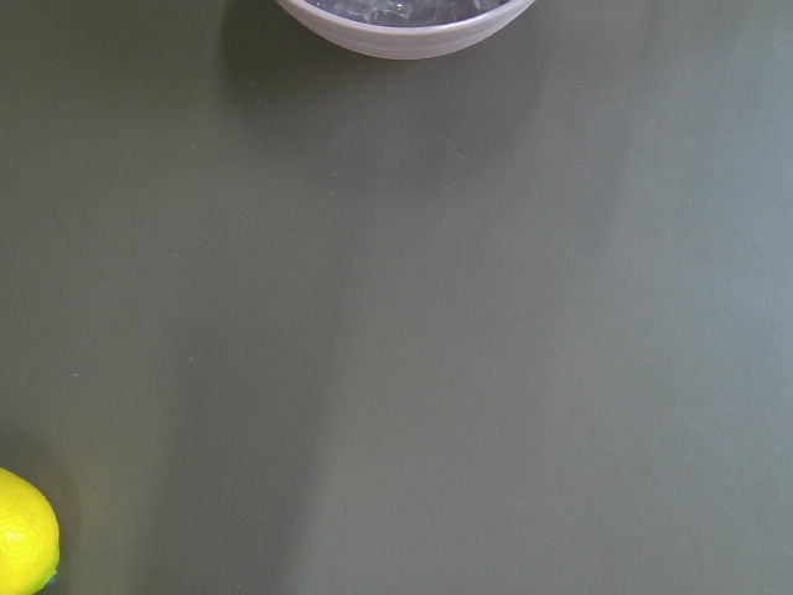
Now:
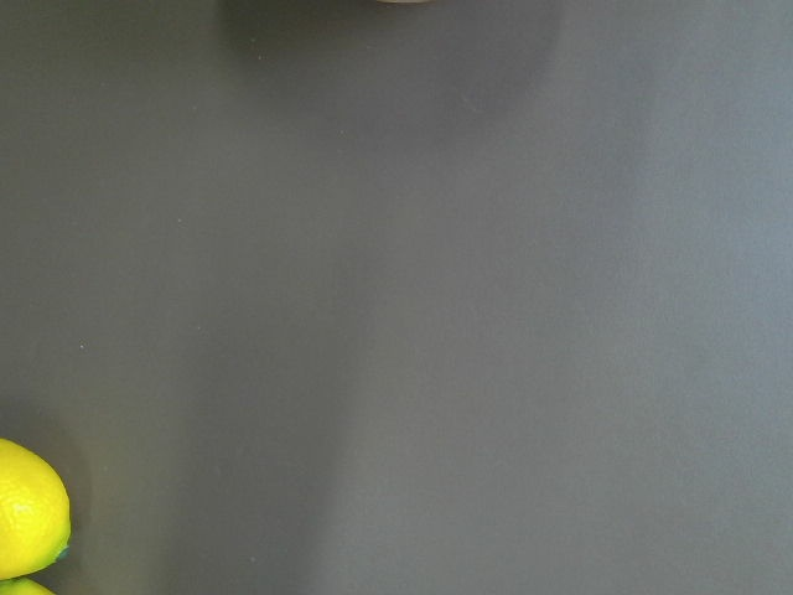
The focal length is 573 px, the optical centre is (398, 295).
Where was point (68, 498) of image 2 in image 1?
[58, 526]
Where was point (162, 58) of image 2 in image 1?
[163, 98]
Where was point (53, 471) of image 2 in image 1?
[45, 499]
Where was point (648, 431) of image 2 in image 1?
[619, 465]
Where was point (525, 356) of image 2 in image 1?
[505, 392]
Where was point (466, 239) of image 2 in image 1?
[451, 280]
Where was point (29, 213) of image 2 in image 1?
[26, 244]
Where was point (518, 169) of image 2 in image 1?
[501, 215]
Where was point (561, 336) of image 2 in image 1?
[539, 374]
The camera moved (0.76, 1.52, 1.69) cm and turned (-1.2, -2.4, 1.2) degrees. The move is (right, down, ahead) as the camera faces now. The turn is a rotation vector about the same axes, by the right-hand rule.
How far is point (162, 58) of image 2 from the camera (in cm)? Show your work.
Same point in image 1: (163, 98)
Lens distortion: small
Corrected for the turn = (163, 98) rotated by (1.2, 2.4, -1.2) degrees = (185, 93)
Disparity in y = 93 − 58 = 35 px
Pixels from centre = 93 − 295 = -202 px
Depth = (focal length × move down − pixels from centre × move ahead) / disparity = (573 × 1.52 − (-202) × 1.69) / 35 = (870.96 − (-341.38)) / 35 = 1212.34 / 35 = 34.6 cm
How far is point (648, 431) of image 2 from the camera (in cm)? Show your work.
Same point in image 1: (619, 465)
Lens distortion: small
Corrected for the turn = (619, 465) rotated by (1.2, 2.4, -1.2) degrees = (649, 450)
Disparity in y = 450 − 431 = 19 px
Pixels from centre = 450 − 295 = 155 px
Depth = (focal length × move down − pixels from centre × move ahead) / disparity = (573 × 1.52 − 155 × 1.69) / 19 = (870.96 − 261.95) / 19 = 609.01 / 19 = 32.1 cm
